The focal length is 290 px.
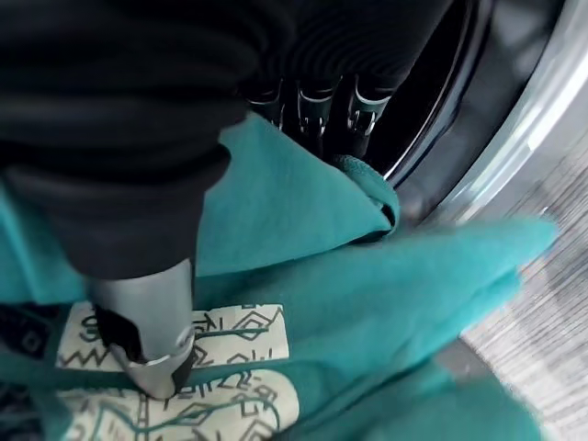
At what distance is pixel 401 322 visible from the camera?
0.393 ft

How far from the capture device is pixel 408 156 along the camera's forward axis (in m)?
0.309

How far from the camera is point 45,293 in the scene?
0.245 feet

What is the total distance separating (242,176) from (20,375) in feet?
0.311

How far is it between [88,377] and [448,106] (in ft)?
1.074

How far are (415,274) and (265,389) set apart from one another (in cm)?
7.6

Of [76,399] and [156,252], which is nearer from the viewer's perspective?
[156,252]

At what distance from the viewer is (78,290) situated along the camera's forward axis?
3.08 inches

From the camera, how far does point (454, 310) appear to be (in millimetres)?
133

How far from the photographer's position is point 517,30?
21.1cm

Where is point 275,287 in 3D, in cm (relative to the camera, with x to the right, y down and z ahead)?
(-0.2, 2.0, 10.8)

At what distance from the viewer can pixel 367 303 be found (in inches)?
4.45

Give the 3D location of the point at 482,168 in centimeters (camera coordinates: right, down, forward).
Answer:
(21.5, -7.0, 31.1)

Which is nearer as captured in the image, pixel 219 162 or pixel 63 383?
pixel 219 162

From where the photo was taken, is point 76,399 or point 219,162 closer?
point 219,162

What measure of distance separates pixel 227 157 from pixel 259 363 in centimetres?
7.4

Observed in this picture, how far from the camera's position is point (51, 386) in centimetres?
8.9
